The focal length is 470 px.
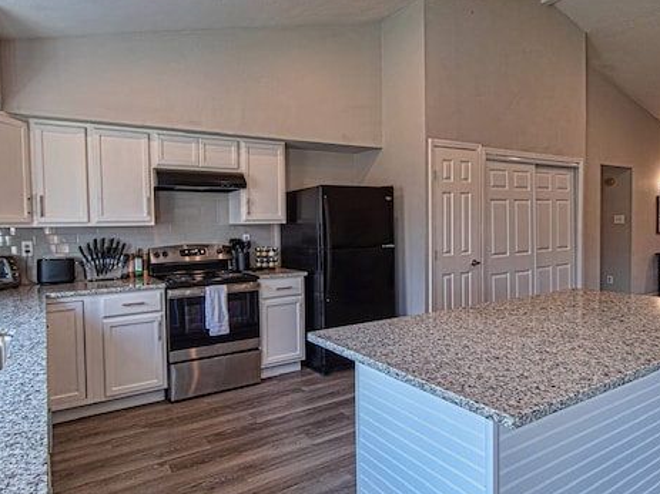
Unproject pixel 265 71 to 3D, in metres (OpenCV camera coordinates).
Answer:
(-0.54, -1.47, 3.89)

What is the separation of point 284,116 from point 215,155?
0.70m

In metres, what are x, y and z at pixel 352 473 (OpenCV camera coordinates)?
(0.11, 1.19, 2.50)

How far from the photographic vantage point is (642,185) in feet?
23.9

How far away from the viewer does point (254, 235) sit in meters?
4.40

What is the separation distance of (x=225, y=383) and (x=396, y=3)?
3.49 metres

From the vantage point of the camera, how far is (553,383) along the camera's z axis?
1.39 metres

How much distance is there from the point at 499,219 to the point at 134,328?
11.8 ft

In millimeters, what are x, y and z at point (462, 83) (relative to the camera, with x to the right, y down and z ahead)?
(1206, -1510, 4424)

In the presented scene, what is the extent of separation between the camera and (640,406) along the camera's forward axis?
6.18 feet

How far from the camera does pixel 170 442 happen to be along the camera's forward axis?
2.80 metres

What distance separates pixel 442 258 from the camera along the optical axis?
171 inches

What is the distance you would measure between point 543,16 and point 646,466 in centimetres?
460

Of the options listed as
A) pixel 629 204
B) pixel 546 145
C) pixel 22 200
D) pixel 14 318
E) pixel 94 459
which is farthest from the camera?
pixel 629 204

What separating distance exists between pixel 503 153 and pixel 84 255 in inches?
156

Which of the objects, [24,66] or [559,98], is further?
[559,98]

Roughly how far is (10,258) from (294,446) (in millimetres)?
2422

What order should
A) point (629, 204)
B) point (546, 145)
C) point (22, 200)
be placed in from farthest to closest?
1. point (629, 204)
2. point (546, 145)
3. point (22, 200)

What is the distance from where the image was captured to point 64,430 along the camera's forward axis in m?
2.92

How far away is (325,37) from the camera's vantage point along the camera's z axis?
4194 millimetres

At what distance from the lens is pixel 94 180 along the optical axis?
3.31 metres

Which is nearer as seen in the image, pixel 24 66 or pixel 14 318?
pixel 14 318

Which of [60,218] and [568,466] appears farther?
[60,218]
